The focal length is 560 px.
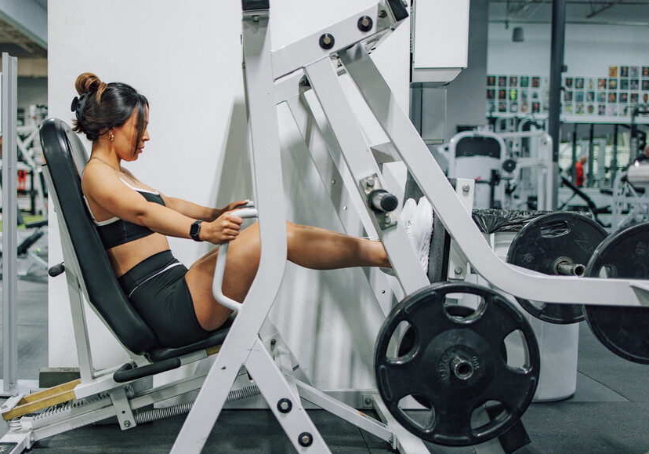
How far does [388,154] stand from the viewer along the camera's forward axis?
1.81 metres

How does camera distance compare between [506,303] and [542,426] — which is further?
[542,426]

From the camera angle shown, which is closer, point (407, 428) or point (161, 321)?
point (407, 428)

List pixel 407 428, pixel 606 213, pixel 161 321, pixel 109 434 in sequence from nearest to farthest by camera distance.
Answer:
pixel 407 428 < pixel 161 321 < pixel 109 434 < pixel 606 213

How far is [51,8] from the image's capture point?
7.05ft

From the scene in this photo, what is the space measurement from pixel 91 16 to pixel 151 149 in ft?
1.80

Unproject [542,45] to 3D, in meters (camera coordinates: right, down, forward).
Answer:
(4.35, -3.62, 11.35)

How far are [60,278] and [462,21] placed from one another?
6.18ft

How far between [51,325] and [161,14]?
4.28ft

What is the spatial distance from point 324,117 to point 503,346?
3.74ft

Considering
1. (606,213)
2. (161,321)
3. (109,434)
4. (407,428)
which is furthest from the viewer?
(606,213)

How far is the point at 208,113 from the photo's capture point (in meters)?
2.22

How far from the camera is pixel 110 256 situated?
167 cm

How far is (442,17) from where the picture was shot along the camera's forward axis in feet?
6.96

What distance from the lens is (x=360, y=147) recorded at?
1450mm

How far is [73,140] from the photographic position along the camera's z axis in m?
1.72

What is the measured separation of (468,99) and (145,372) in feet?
32.7

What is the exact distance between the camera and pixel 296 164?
2247 millimetres

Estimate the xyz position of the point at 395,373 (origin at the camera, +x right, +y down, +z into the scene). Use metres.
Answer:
(0.17, 0.35, 1.34)

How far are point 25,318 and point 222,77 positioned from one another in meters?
2.60

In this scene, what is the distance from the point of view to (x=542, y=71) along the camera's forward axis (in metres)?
11.2

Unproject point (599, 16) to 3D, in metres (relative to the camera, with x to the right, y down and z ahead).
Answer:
(5.61, -4.28, 11.66)

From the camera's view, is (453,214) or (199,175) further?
(199,175)
